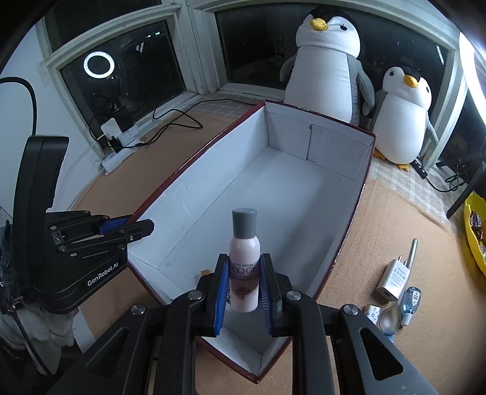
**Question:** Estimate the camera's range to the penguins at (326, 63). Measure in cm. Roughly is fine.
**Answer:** 24 centimetres

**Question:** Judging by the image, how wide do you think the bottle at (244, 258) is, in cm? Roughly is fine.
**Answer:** 2 centimetres

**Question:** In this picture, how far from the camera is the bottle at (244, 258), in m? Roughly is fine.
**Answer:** 0.11 metres

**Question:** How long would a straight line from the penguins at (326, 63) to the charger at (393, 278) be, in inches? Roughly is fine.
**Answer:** 14 inches

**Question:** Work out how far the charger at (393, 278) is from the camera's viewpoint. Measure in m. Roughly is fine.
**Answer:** 0.17 metres

